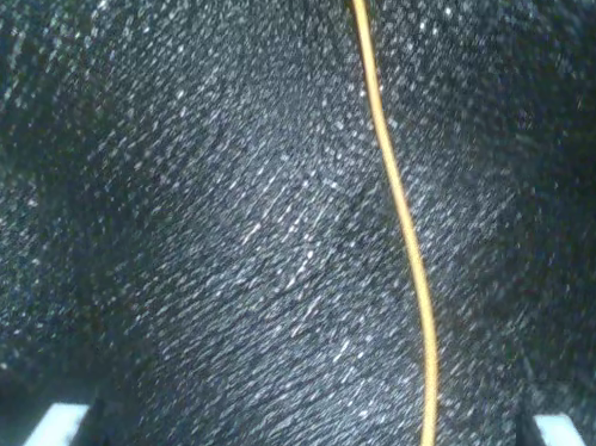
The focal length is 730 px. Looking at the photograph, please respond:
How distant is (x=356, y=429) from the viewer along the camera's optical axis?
0.37 meters

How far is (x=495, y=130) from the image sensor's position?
43.6cm

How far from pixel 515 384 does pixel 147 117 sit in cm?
26.4

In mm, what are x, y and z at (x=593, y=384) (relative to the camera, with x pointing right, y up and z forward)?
(150, -83, 368)

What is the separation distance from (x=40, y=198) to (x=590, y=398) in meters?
0.32

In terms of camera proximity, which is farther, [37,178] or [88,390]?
[37,178]

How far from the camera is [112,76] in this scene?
46.3 centimetres

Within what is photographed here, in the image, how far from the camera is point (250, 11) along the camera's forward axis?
47.8cm

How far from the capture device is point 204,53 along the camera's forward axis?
1.534 ft

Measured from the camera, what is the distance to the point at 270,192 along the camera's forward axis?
1.394 feet

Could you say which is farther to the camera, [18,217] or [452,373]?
[18,217]

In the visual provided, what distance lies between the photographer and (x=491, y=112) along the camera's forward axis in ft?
1.45

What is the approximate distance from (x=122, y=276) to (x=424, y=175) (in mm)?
182

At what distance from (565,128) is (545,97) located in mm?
24

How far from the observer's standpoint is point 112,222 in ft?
1.38

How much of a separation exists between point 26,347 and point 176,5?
0.776ft

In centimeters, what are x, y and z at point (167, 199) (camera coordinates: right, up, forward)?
(-7.6, 1.4, 42.7)

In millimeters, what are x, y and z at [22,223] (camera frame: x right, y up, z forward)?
(-158, 0, 424)

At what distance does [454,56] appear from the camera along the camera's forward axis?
458 mm

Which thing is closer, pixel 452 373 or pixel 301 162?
pixel 452 373

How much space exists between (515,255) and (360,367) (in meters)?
0.11
